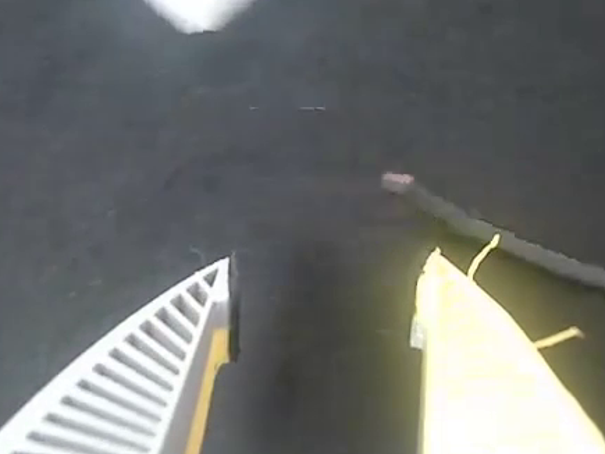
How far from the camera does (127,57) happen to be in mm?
159

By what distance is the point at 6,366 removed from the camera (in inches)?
5.74

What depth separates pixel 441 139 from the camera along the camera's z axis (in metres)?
0.156

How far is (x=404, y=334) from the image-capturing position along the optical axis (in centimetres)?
14.8

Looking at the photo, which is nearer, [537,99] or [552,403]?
[552,403]

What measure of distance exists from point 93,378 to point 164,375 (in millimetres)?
10

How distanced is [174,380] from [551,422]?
0.053 metres

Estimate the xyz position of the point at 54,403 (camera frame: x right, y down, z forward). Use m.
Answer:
(-0.034, 0.024, 0.090)

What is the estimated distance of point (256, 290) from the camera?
14.9cm

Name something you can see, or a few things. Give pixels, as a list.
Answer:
- black cord (565, 266)

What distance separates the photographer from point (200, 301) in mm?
119

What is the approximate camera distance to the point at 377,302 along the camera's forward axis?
149mm

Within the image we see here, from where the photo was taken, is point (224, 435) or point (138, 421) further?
point (224, 435)

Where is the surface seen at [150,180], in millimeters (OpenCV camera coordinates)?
(-37, -11, 153)

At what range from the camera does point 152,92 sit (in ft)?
0.515

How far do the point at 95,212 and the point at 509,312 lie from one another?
3.96 inches

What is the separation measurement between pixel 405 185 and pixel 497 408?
2.89 inches
